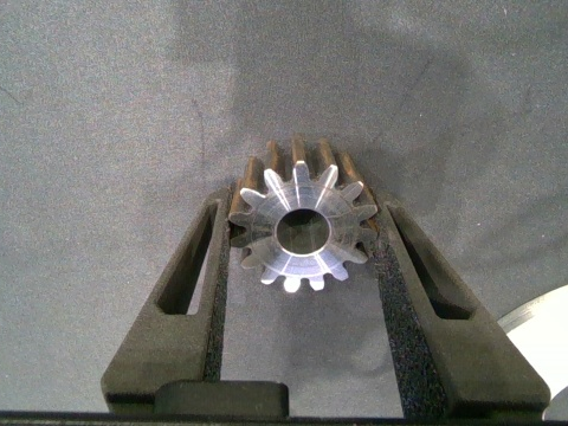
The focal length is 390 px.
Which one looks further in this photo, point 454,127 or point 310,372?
point 310,372

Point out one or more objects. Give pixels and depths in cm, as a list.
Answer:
- smaller gear (301, 227): 11.7 cm

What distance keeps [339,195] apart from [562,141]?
0.077m

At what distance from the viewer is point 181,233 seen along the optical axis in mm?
139

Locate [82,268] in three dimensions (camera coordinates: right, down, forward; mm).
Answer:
(-79, 21, 145)

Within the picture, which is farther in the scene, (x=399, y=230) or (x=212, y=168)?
(x=212, y=168)

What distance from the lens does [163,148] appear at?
0.124 metres

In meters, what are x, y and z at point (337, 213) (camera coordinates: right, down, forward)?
(0.015, 0.000, 0.110)

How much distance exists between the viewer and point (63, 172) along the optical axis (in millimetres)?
127

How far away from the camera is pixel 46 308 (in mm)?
154

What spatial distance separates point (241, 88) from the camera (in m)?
0.115

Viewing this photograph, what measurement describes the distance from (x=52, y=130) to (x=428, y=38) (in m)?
0.119

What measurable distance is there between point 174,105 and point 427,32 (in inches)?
3.03

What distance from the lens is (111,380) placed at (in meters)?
0.063

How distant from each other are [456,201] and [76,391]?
187mm

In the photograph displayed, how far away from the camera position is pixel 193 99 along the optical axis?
0.117 metres

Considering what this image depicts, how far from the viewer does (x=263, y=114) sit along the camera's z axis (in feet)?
0.390

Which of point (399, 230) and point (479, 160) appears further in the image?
point (479, 160)
